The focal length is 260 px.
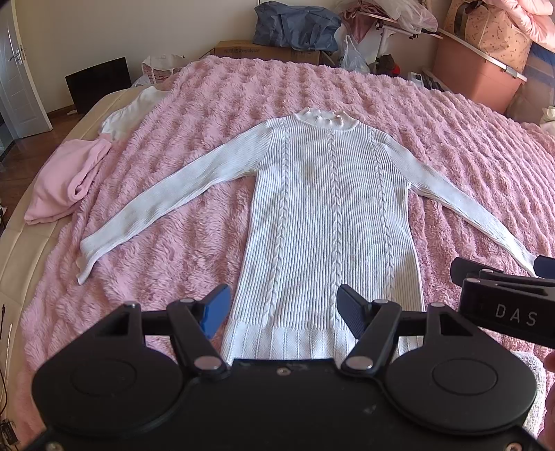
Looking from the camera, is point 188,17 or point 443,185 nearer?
point 443,185

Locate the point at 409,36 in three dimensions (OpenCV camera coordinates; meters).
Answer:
(0.816, -1.259, 1.224)

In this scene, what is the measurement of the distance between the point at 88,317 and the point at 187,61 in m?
1.879

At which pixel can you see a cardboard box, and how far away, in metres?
(267,52), 1.365 metres

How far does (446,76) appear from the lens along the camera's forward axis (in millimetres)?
1271

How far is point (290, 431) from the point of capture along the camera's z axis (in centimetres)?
3.9

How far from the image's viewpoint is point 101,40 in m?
1.245

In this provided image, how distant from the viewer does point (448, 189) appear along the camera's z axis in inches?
20.50

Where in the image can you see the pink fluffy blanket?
(433,115)

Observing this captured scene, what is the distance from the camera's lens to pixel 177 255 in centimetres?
40.7

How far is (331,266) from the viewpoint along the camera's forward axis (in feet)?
1.347

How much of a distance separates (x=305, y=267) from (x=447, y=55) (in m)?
1.760

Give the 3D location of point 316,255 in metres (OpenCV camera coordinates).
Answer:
(0.050, 0.046, 0.421)

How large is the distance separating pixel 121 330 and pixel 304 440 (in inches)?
2.88

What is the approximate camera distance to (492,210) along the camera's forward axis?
505 mm

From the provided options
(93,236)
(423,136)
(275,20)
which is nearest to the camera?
(93,236)

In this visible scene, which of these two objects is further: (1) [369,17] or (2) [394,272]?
(1) [369,17]

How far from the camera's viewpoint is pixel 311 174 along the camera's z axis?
1.713 feet

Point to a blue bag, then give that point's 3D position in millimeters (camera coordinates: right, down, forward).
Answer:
(295,24), at (58, -1210, 1211)

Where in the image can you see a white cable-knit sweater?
[330, 222]

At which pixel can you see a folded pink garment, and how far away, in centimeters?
[66,183], 45.4 centimeters

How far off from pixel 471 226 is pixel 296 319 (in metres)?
0.435

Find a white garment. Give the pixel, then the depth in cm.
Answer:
(128,111), 73.0 cm
